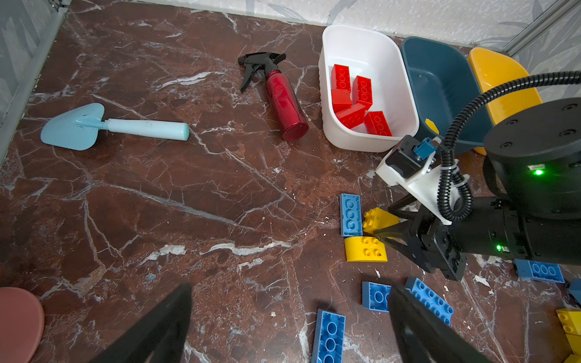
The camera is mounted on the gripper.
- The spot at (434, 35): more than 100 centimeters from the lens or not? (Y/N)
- N
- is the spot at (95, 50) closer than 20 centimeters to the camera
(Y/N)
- N
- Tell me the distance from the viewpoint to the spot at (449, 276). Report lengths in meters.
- 0.224 meters
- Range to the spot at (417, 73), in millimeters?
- 493 millimeters
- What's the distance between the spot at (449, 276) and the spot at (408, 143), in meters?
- 0.144 meters
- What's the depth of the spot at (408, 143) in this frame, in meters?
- 0.218 meters
